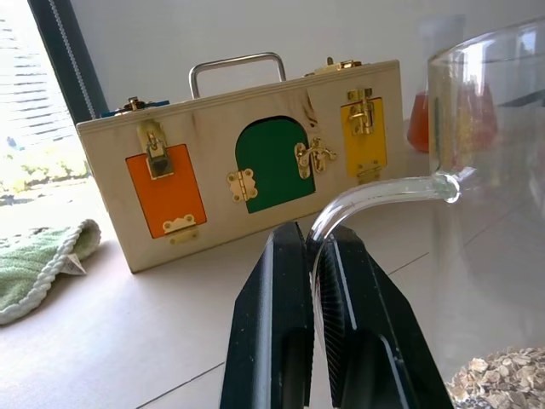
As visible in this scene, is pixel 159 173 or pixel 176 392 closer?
pixel 176 392

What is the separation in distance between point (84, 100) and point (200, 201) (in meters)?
0.412

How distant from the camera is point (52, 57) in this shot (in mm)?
541

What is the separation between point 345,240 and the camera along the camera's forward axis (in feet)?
0.263

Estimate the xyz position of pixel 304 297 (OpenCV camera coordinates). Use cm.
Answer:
(0.6, 1.7, 6.4)

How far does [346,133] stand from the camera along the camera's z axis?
1.034 ft

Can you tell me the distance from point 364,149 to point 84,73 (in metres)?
0.491

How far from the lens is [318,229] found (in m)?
0.087

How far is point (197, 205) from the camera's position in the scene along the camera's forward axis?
0.290 meters

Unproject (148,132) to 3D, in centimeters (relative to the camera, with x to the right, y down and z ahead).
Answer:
(-9.7, -5.7, 26.1)

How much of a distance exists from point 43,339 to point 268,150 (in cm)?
21.7

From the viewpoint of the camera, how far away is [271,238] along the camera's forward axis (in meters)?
0.082

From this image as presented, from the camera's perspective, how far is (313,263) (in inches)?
3.32

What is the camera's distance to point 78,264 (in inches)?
11.83

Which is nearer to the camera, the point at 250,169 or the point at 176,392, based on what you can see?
the point at 176,392

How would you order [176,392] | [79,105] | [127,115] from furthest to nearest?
1. [79,105]
2. [127,115]
3. [176,392]

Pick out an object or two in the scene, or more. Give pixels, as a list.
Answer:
- curved glass handle (375,199)

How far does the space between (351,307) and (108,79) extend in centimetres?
62.2
